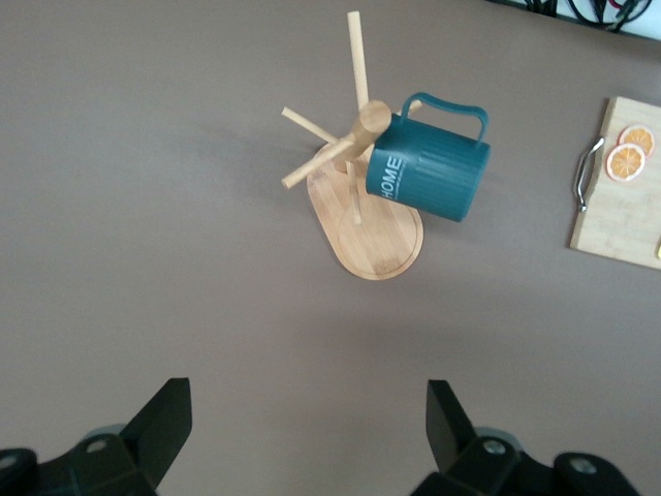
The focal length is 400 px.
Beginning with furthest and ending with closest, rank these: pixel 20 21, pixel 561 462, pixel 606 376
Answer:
1. pixel 606 376
2. pixel 20 21
3. pixel 561 462

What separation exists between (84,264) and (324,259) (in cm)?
35.1

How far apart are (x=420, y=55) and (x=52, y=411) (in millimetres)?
765

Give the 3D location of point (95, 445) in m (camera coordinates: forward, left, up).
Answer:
(0.104, 0.062, -0.051)

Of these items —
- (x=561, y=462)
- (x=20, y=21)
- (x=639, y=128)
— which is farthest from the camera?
(x=639, y=128)

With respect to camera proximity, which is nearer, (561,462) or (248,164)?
(561,462)

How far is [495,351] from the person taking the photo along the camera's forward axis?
2.101 ft

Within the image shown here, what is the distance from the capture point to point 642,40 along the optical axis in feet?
2.007

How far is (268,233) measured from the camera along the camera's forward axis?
1.956 ft

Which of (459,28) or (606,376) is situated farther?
(606,376)

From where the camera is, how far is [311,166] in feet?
1.104

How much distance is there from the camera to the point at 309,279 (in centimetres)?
60.7

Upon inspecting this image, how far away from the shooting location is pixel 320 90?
58.4cm

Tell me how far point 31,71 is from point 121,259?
0.284 meters

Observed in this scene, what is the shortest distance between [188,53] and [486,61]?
1.438 ft

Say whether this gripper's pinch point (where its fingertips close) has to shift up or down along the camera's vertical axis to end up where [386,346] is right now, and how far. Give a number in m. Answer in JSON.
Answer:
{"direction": "down", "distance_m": 0.085}

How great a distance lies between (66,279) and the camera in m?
0.579

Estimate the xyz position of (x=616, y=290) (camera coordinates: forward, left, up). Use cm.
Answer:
(64.8, -46.1, -6.3)

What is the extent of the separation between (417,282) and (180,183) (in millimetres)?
384

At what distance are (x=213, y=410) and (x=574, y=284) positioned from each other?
606 millimetres

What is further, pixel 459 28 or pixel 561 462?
pixel 459 28

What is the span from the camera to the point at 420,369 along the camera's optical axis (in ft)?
2.077

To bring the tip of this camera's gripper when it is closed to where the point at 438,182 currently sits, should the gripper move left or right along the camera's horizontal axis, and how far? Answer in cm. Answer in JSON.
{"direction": "right", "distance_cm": 10.3}

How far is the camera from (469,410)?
2.118 feet

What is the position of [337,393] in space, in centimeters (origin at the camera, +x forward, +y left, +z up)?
(62.6, -0.6, -22.0)

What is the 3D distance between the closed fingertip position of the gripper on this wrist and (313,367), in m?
0.470

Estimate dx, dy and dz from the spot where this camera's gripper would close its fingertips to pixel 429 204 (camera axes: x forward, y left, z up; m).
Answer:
(0.206, -0.099, 0.107)
